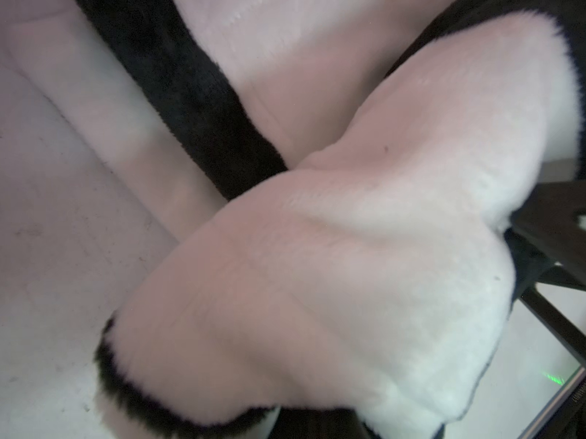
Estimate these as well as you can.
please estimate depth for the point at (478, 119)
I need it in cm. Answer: I'd estimate 6.5 centimetres.
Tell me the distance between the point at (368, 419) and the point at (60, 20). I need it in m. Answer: Somewhere around 0.171 metres.
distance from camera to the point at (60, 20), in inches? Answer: It's roughly 4.2 inches from the lens.
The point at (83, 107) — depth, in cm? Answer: Depth: 11.1 centimetres.
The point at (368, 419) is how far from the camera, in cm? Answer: About 6.1 centimetres.
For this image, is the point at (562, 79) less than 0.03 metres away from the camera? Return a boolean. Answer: False
